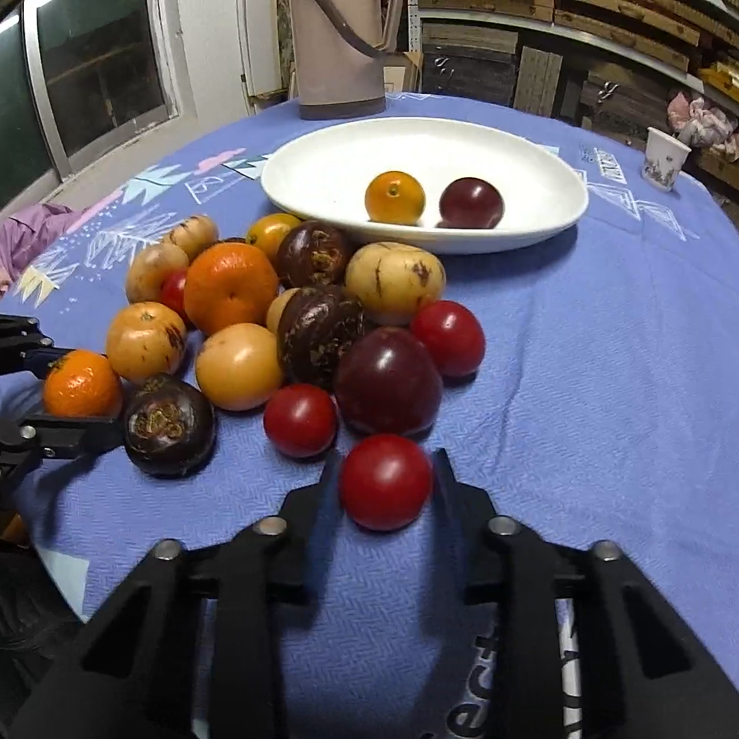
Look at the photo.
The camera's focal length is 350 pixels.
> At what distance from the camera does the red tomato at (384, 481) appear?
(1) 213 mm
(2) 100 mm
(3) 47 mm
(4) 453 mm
2
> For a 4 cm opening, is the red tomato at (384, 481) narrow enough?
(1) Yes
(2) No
1
